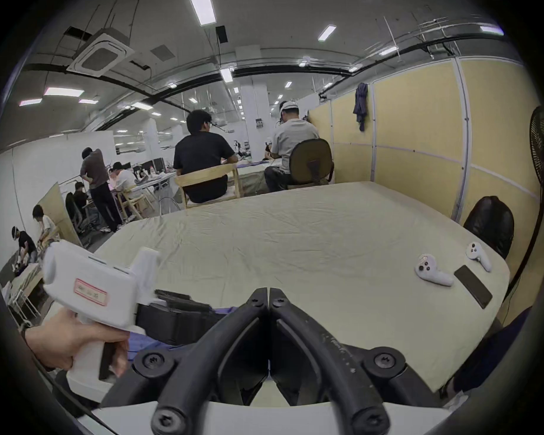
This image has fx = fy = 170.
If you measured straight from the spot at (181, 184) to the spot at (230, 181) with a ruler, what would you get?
The distance is about 48.9 centimeters.
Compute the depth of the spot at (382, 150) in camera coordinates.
Approximately 127.3 centimeters.
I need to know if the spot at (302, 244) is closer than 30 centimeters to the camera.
no
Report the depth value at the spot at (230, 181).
Close to 154.9 centimeters.
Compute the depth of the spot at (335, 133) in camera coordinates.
It's 211.6 centimeters away.
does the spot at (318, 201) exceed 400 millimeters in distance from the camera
yes
